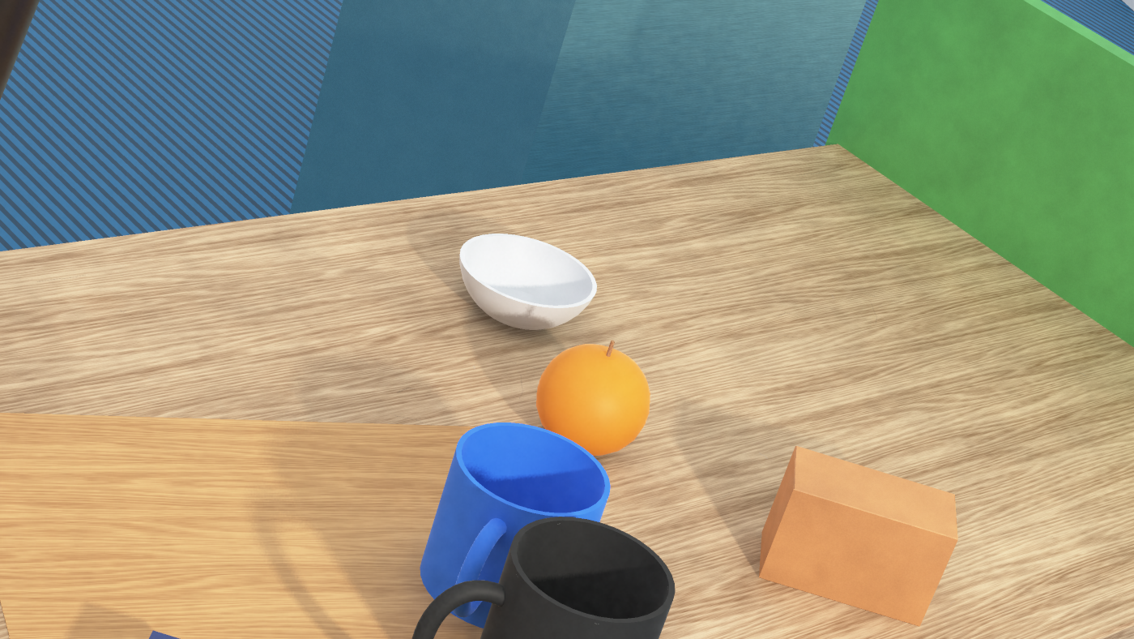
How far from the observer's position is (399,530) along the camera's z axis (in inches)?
50.09

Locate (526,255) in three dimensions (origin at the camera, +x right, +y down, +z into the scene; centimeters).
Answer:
(-2.7, -4.3, 155.1)

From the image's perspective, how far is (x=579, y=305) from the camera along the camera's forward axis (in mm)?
1489

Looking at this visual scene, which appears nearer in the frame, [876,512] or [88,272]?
[876,512]

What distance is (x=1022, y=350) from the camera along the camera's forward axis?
169.3 centimetres

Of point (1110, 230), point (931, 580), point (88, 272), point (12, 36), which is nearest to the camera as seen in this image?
point (12, 36)

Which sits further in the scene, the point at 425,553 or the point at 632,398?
the point at 632,398

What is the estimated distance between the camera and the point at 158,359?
135.5cm

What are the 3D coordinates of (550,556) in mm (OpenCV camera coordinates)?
(-8, 117, 1139)

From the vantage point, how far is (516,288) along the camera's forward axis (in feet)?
5.072

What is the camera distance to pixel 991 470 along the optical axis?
1.522 meters

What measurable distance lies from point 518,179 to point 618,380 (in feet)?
3.994

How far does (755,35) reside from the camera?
269.5 cm

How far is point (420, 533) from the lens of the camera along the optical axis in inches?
50.21

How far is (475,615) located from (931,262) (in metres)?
0.687

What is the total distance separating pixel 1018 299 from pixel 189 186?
2053 mm

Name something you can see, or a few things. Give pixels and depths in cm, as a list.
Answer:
- block (858,536): 131.3 cm

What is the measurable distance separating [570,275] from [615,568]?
0.430 metres
